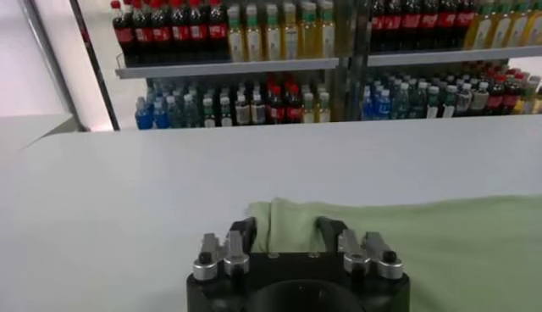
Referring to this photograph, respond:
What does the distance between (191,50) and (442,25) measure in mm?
858

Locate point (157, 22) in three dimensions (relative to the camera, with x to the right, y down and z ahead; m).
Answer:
(-0.381, -0.444, 0.901)

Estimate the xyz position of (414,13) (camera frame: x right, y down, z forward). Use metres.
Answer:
(0.461, -0.473, 0.902)

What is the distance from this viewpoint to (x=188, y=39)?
94.0 cm

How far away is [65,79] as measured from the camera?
1603 millimetres

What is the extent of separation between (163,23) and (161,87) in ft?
0.882

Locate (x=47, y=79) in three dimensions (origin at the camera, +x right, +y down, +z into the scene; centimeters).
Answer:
(-128.0, -44.8, 155.3)

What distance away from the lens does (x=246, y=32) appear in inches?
37.88

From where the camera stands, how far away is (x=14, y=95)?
61.55 inches

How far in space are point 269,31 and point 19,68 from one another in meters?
1.474

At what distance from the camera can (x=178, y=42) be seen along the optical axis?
0.941 meters

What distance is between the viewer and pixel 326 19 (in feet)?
3.077

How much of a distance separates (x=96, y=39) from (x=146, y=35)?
34.3 centimetres

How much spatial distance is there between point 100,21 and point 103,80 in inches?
11.07

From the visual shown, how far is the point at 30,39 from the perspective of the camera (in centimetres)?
143.4

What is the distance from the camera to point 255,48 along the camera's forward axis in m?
0.959

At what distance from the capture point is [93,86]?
1636 millimetres
